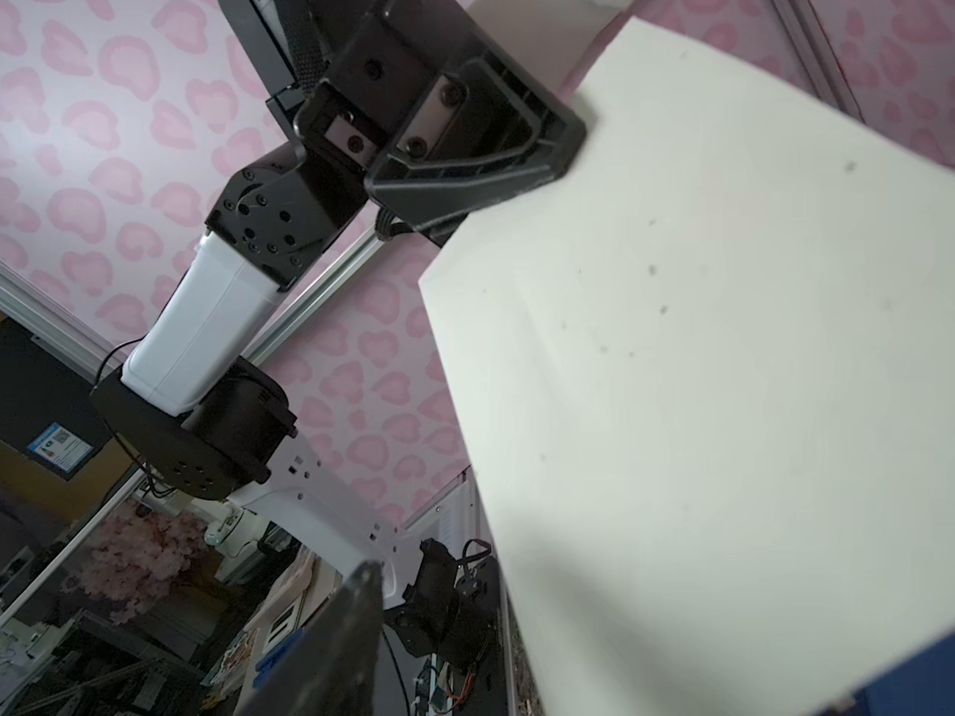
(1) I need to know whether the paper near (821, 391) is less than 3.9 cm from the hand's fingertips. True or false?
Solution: False
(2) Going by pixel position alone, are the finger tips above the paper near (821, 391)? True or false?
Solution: False
